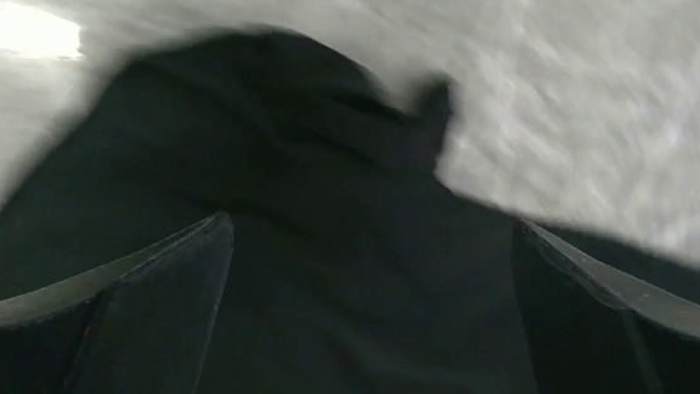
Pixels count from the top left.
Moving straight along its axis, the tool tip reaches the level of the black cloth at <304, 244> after 5cm.
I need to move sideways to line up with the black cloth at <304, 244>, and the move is 4cm left.
